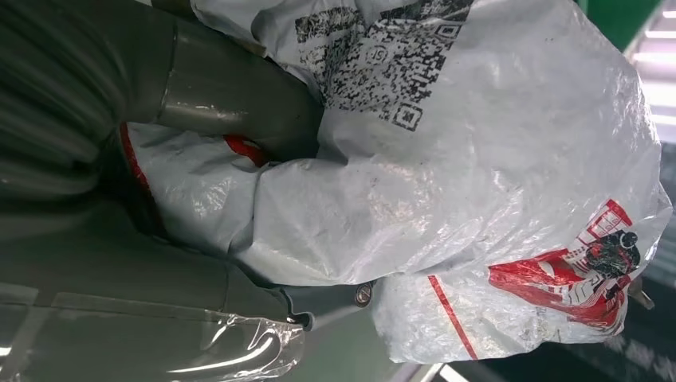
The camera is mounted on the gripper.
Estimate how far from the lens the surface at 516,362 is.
10.5 inches
